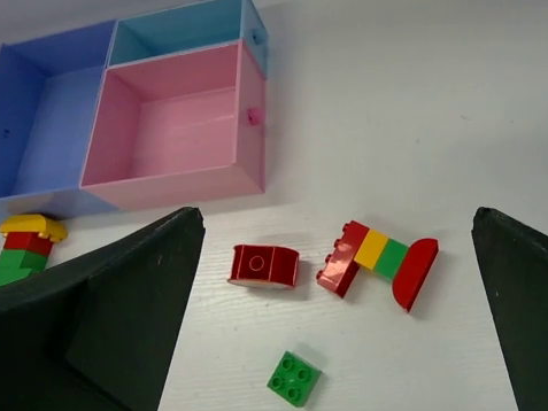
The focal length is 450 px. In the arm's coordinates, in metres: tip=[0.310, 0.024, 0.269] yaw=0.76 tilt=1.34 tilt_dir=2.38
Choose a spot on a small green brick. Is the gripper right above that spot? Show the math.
Small green brick: pixel (293, 378)
Spot straight below the gripper: (406, 324)
Error right in the picture ≈ -0.093 m
Error up in the picture ≈ -0.043 m
Picture right, in the arm's axes = (cos(yaw), sin(yaw)) = (cos(0.76), sin(0.76)) = (0.725, 0.689)
Picture up, in the arm's axes = (-sin(yaw), cos(yaw)) = (-0.689, 0.725)
Move = error right · picture right + error up · picture up = -0.093 · (0.725, 0.689) + (-0.043) · (-0.689, 0.725) = (-0.038, -0.095) m
Target = tip + move = (0.310, 0.024) + (-0.038, -0.095) = (0.272, -0.071) m
Length of the move = √((-0.038)² + (-0.095)²) = 0.102 m
Lined up (within 0.02 m)? 0.102 ≥ 0.02, so no
